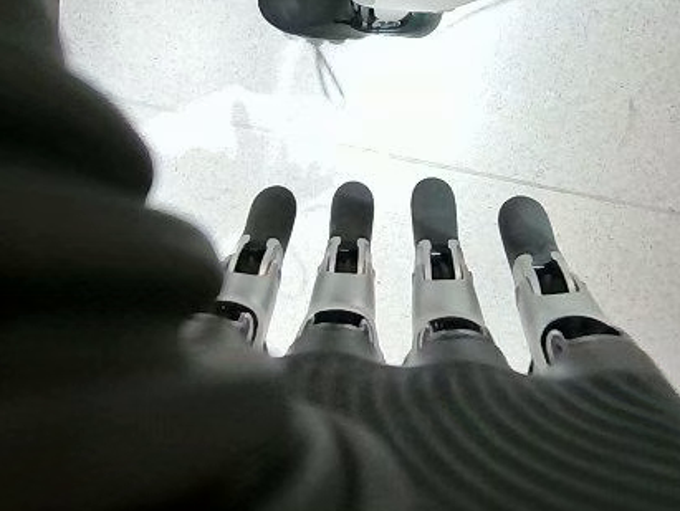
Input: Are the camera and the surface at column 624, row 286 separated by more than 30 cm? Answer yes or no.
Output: Yes.
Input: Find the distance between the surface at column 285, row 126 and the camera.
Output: The depth is 53.2 cm.
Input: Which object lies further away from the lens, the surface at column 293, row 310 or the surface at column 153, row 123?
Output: The surface at column 293, row 310, I'd say.
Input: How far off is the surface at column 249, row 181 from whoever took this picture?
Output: The surface at column 249, row 181 sits about 55.6 cm away.
